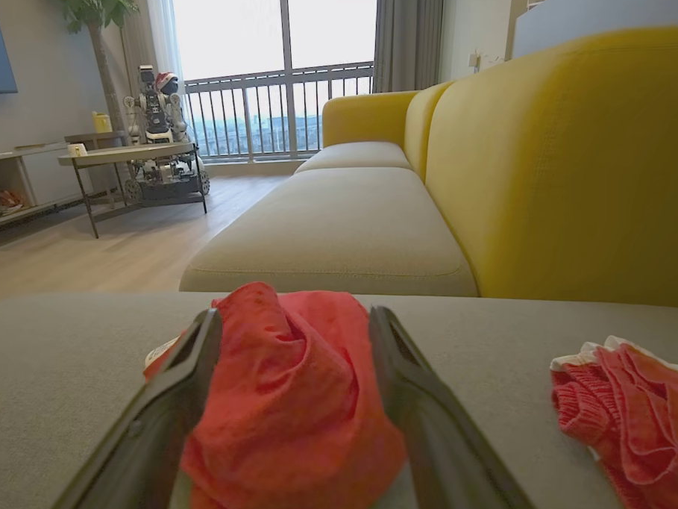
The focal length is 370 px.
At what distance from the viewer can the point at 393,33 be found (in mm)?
3432

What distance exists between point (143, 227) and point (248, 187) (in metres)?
1.217

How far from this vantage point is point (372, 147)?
7.708 feet

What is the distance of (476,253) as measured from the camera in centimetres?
73.0

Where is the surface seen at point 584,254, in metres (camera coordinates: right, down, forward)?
(0.347, 0.002, 0.569)

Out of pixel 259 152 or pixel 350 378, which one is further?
pixel 259 152

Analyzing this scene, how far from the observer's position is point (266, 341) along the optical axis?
0.652ft

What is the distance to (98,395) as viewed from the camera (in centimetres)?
28.9

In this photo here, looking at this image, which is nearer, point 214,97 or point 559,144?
point 559,144

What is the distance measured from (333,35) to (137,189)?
2354 mm

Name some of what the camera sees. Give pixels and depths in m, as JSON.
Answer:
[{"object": "side table", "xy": [131, 157], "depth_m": 2.005}, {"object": "garment", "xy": [289, 406], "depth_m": 0.182}]

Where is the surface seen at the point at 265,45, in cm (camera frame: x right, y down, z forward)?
(-73.6, -208.8, 378.3)

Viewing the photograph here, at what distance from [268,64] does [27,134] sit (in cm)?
231.2

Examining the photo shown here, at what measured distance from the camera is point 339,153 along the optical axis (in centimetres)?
215.1

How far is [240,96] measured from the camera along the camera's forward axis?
3.936 metres

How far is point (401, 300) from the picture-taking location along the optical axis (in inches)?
18.70

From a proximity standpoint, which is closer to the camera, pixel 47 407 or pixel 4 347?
pixel 47 407

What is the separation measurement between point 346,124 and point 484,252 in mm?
2376
